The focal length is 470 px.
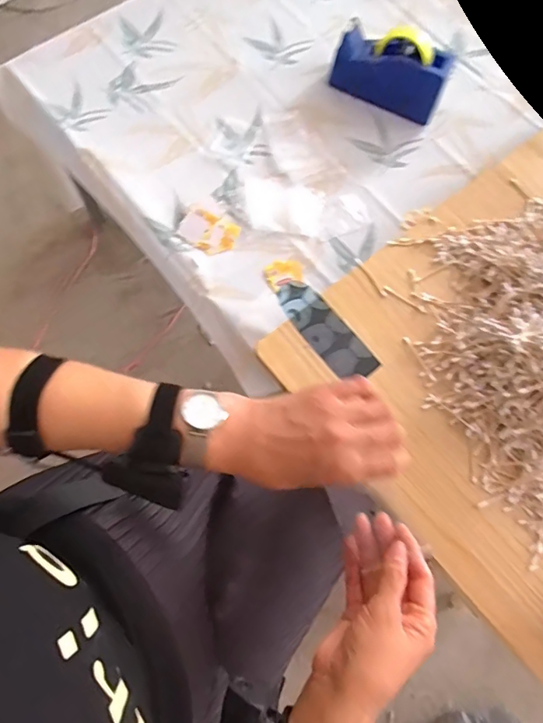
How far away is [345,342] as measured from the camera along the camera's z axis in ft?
2.164

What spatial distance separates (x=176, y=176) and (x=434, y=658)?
1.118m

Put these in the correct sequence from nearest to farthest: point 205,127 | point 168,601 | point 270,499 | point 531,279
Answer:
point 168,601, point 270,499, point 531,279, point 205,127

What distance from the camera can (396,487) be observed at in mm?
593

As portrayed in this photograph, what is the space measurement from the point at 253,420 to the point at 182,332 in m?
0.903

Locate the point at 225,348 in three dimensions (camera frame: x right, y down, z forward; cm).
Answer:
(-7.3, -2.0, 74.5)

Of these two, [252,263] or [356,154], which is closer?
[252,263]

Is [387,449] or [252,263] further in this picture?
[252,263]

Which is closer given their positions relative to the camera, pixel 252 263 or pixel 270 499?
pixel 270 499

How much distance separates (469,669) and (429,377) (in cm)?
75.1

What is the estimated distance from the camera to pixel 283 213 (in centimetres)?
79.0

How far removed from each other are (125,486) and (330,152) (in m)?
0.689

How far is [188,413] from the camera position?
0.359 metres

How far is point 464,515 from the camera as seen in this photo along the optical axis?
59.1 cm

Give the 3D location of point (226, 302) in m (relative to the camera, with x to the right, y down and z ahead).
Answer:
(-0.070, -0.093, 0.736)

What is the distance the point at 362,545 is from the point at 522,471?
0.288 meters

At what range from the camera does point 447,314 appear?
2.211 ft

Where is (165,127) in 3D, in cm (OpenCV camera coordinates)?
(-18.8, -41.3, 83.4)

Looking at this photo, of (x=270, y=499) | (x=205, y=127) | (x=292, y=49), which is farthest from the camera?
(x=292, y=49)

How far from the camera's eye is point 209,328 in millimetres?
746

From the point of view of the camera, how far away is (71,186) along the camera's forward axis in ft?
4.215

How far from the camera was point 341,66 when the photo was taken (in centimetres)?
85.3

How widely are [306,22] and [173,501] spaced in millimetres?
982
